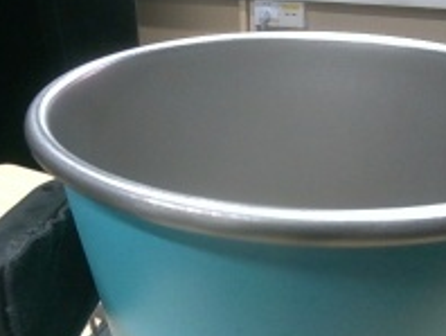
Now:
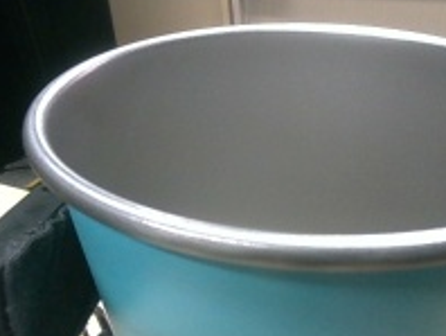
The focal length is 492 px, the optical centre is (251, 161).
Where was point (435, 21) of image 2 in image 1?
hidden
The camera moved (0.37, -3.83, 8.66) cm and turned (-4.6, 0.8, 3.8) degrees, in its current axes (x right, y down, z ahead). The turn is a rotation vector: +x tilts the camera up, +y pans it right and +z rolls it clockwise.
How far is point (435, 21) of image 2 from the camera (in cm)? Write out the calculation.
Same point in image 1: hidden, so can't triangulate
Estimated depth ≈ 134.3 cm
